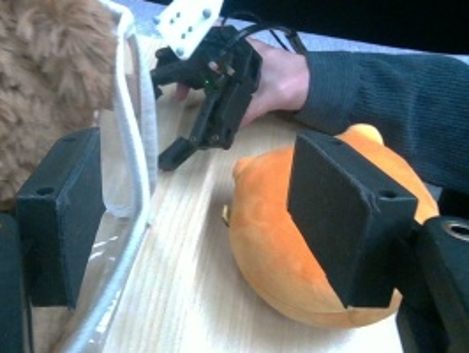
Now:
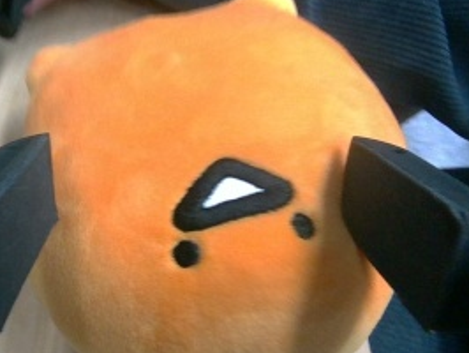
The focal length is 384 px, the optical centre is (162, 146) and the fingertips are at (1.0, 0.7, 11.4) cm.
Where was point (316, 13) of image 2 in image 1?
[415, 134]
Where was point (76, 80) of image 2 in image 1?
[263, 172]
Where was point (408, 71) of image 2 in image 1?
out of view
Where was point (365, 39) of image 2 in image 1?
[454, 152]
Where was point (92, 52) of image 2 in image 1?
[270, 158]
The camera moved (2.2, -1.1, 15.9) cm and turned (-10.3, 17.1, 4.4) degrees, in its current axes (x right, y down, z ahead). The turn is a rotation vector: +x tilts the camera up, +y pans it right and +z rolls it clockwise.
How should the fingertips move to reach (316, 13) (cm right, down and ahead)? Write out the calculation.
Match in image 1: (415, 134)
Lens distortion: small
Without the rotation = (415, 134) rotated by (10.3, -17.1, -4.4) degrees = (274, 56)
Parallax in y = 56 - 13 = 43 px
Pixels from centre = 56 - 146 = -90 px
Depth = (focal length * move down - pixels from centre * move ahead) / parallax = (384 * (-1.1) - (-90) * 15.9) / 43 = (-422.4 - (-1431)) / 43 = 1008.6 / 43 = 23.5 cm
Right of the camera = (x - centre x) * depth / focal length = (316 - 162) * 23.5 / 384 = 9.4 cm
Down from the camera = (y - centre y) * depth / focal length = (13 - 146) * 23.5 / 384 = -8.1 cm
Offset = (right, down, depth) - fingertips = (9.4, -8.1, 23.5) - (1.0, 0.7, 11.4) = (8.4, -8.8, 12.1) cm
Is that point where the fingertips would close? no
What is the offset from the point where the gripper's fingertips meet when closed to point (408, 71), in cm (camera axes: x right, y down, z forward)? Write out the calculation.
Match in image 1: out of view, so can't triangulate
Depth: about 23.3 cm
Right of the camera: about 15.1 cm
Down from the camera: about -4.6 cm
Offset = (right, down, depth) - fingertips = (15.1, -4.6, 23.3) - (1.0, 0.7, 11.4) = (14.1, -5.3, 11.9) cm
Is that point where the fingertips would close? no
